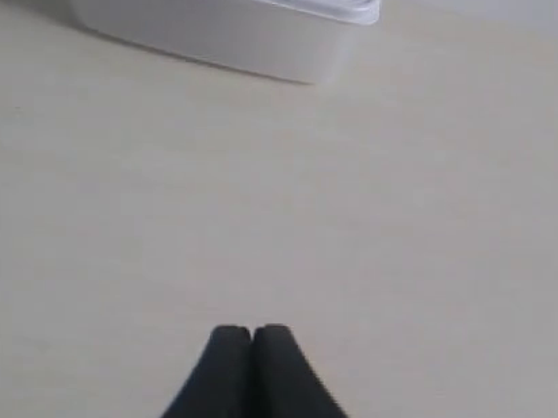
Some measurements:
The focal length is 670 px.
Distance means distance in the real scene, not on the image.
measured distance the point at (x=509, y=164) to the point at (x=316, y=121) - 12.3 cm
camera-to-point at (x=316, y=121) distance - 40.4 cm
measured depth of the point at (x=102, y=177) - 33.9 cm
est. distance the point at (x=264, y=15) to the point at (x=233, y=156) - 8.3 cm
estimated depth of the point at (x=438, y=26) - 50.1 cm
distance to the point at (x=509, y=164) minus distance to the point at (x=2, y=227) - 11.2 cm
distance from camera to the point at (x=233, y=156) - 37.0 cm
